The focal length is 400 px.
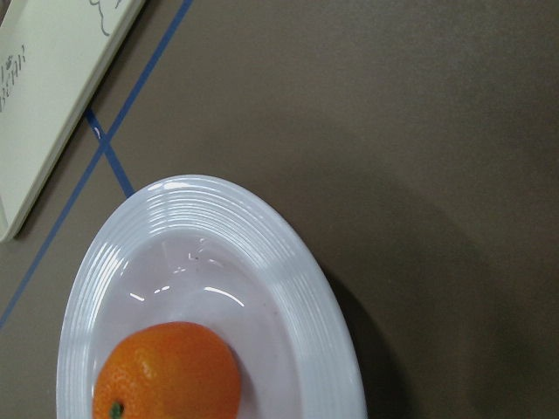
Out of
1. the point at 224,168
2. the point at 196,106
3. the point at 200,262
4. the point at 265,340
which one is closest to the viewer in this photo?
the point at 265,340

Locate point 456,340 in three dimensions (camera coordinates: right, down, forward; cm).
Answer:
(6.9, 5.2, 15.9)

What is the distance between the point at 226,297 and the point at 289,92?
0.390ft

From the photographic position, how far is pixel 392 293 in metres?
0.177

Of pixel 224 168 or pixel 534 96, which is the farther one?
pixel 224 168

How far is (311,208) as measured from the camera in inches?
8.20

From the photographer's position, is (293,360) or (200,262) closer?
(293,360)

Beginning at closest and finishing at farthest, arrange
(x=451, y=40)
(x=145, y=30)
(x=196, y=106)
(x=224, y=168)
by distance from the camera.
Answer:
(x=451, y=40) → (x=224, y=168) → (x=196, y=106) → (x=145, y=30)

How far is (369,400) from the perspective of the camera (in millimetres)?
177

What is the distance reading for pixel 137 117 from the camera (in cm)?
31.5

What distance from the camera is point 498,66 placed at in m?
0.163

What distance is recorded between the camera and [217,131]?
258mm

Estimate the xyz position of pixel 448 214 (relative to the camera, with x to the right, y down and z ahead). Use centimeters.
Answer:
(7.0, 0.3, 16.7)

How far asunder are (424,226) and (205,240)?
0.351 ft

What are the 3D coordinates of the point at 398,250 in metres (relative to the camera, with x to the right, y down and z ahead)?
(0.052, 0.019, 0.178)

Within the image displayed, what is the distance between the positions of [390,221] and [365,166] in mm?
30

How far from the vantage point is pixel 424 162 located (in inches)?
6.93

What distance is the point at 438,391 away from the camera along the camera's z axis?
16.1 cm

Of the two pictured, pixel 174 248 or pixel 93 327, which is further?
pixel 93 327

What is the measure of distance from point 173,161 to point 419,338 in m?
0.195

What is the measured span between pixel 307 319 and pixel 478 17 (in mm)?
145

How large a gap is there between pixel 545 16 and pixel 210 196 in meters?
0.160

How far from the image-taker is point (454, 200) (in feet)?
0.546
